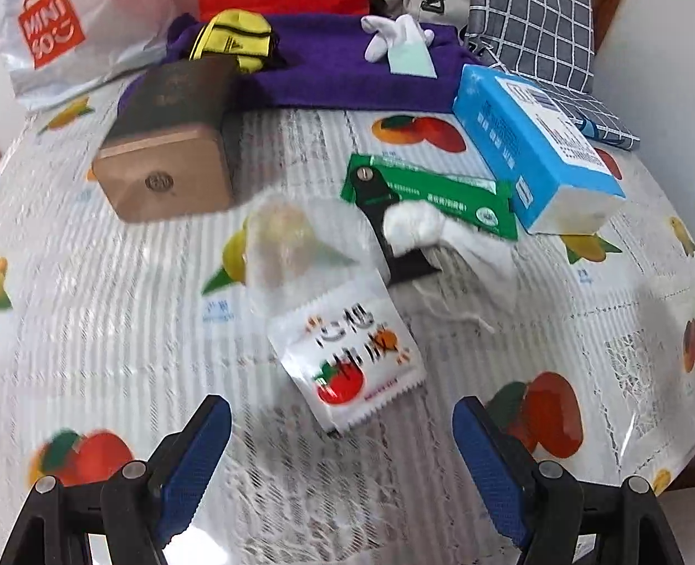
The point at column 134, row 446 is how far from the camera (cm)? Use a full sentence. The z-distance from the camera to the point at column 134, row 446 is 12.8 cm.
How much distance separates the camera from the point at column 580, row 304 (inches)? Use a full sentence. The range from the camera to the point at column 580, row 304 is 7.8 in.
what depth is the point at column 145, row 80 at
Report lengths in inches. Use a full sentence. Looking through the camera, the point at column 145, row 80 is about 7.3 in away.
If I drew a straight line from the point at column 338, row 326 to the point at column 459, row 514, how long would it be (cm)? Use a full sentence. The Euclidean distance from the point at column 338, row 326 to the point at column 459, row 514 measures 11.3 cm.
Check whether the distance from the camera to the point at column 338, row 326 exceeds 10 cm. Yep
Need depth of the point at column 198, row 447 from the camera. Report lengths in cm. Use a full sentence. The point at column 198, row 447 has a depth from the camera of 8.1 cm.
